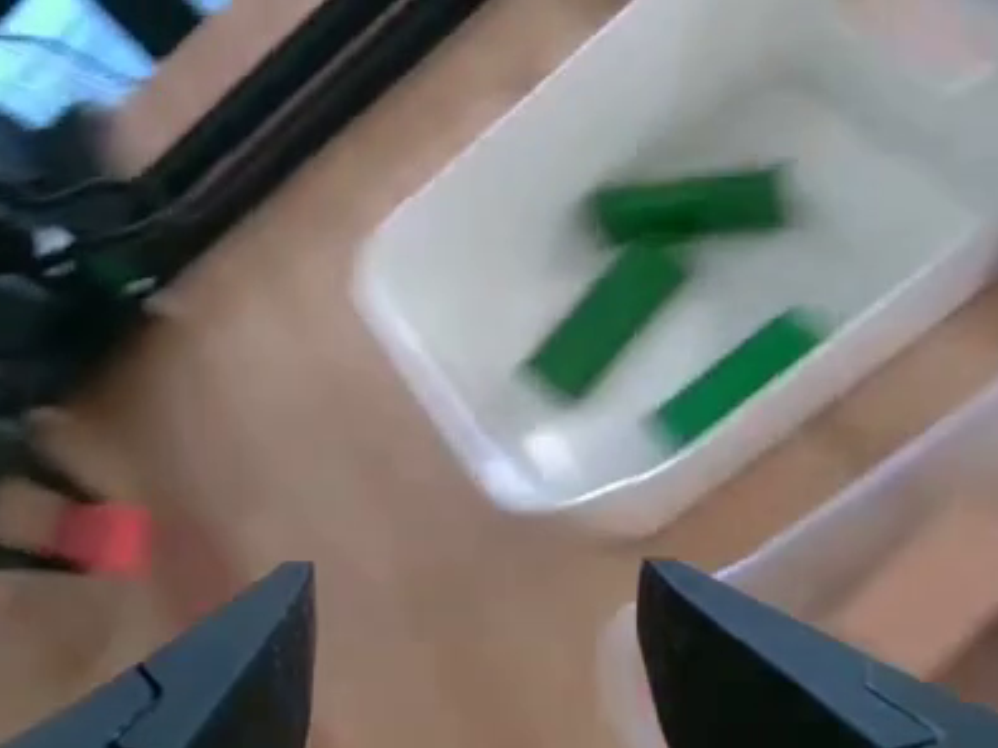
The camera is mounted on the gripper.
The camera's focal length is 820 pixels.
For the green bar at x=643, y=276 to stay on its side of the gripper but get farther away, must it move left or right in the camera's view?
right

Which way, left or right, should a helper shove the green bar, as seen by the camera, so the gap between it and the gripper grows?
right

Say someone nudges the green block at x=665, y=211 straight away from the middle of the picture. Would it slide left or right?
right

